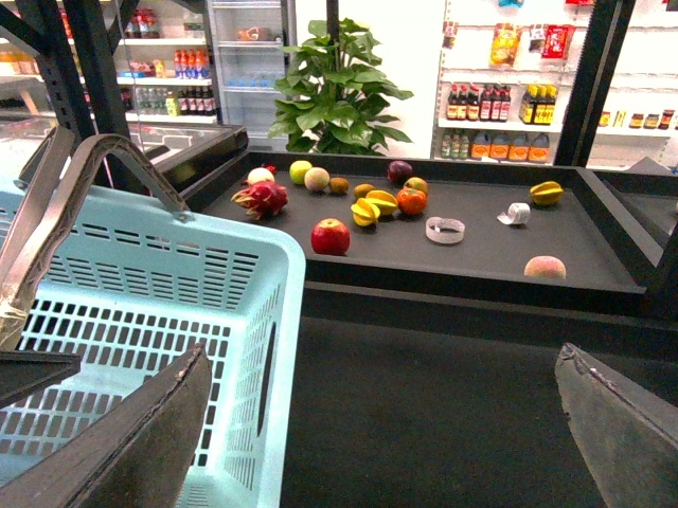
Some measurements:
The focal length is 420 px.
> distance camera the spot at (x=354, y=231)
~114.9 centimetres
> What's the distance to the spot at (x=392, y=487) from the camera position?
~53.0 centimetres
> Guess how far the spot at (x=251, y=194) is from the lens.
~118.5 centimetres
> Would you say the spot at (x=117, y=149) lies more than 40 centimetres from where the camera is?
no
